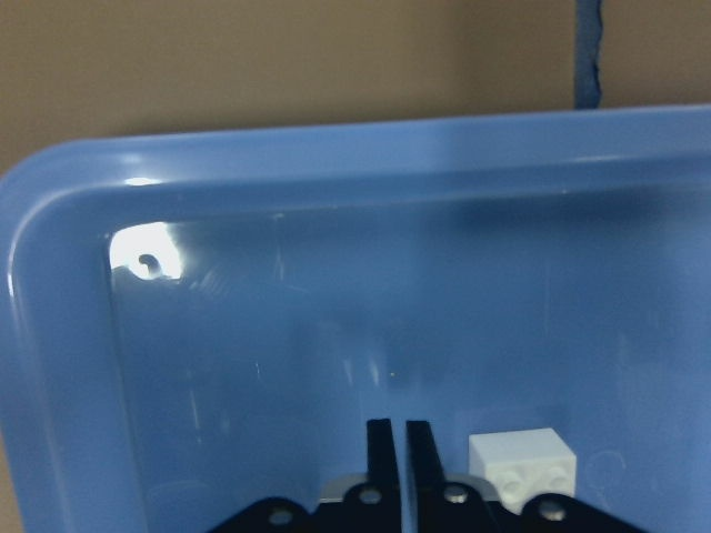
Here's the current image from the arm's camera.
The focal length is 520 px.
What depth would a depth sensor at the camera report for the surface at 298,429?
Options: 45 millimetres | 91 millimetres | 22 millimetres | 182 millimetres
182 millimetres
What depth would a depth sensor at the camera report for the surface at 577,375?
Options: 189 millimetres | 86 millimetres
189 millimetres
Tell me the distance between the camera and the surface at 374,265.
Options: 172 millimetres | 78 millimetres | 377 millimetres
172 millimetres
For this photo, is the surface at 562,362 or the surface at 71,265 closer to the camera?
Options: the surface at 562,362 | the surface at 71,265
the surface at 71,265
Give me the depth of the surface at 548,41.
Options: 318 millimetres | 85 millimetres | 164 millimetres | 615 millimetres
164 millimetres
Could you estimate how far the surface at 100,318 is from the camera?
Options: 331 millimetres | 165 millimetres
165 millimetres
